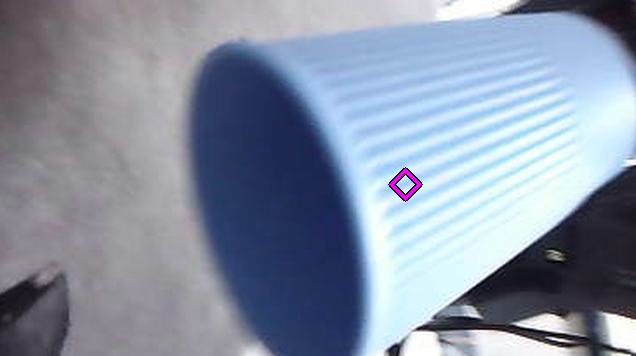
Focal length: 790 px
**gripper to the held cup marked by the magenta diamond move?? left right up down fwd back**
0.2 inches right, 0.3 inches up and 0.9 inches forward.

